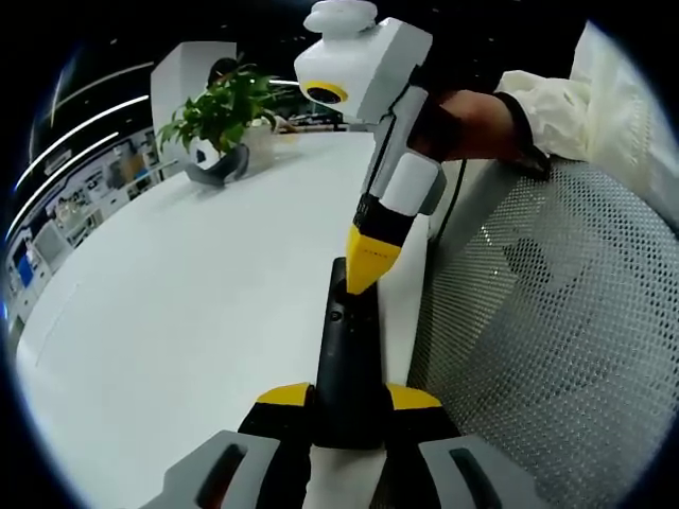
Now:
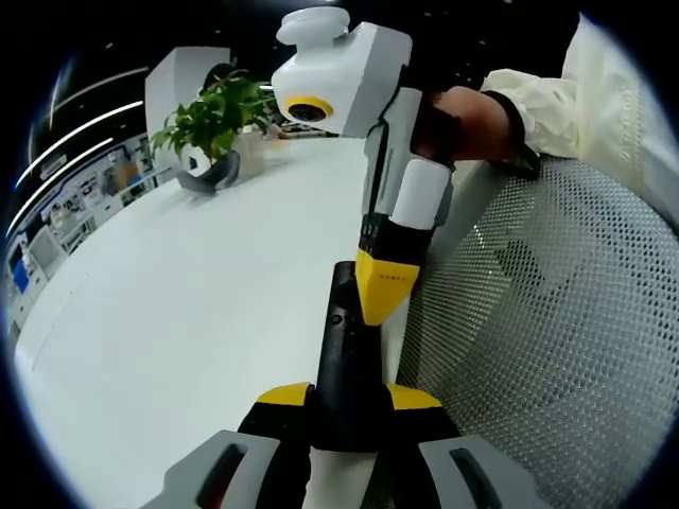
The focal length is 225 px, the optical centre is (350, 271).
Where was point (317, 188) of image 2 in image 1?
[326, 182]
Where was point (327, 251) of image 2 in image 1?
[336, 246]
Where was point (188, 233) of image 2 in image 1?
[196, 226]
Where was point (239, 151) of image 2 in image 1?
[248, 144]
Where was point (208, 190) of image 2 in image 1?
[217, 183]
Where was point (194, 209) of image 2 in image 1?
[201, 203]
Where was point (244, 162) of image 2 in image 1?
[253, 155]
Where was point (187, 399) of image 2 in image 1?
[195, 391]
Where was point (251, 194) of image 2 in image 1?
[260, 188]
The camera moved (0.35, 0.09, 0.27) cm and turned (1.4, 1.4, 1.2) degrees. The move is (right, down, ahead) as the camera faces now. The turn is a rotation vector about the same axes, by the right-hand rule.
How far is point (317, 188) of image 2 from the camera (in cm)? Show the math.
Same point in image 1: (326, 182)
Lens distortion: small
With the camera's turn undone = (326, 182) rotated by (-1.4, -1.4, -1.2) degrees = (319, 189)
Parallax in x = 319 - 317 = 2 px, too small to triangulate
Depth ≈ 40.6 cm
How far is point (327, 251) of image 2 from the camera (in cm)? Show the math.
Same point in image 1: (336, 246)
Lens distortion: small
With the camera's turn undone = (336, 246) rotated by (-1.4, -1.4, -1.2) degrees = (330, 252)
Parallax in x = 330 - 327 = 3 px, too small to triangulate
Depth ≈ 23.7 cm
